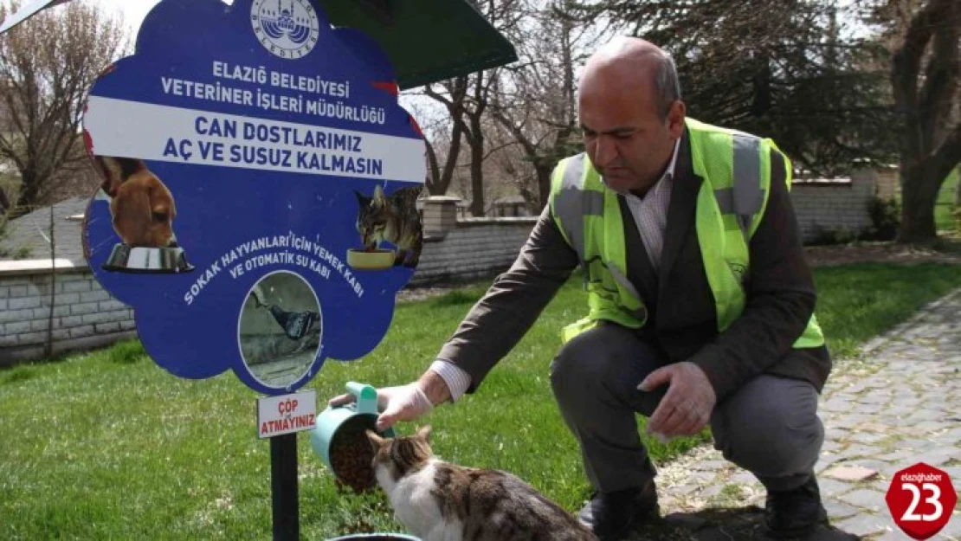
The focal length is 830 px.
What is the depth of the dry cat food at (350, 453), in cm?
264.5
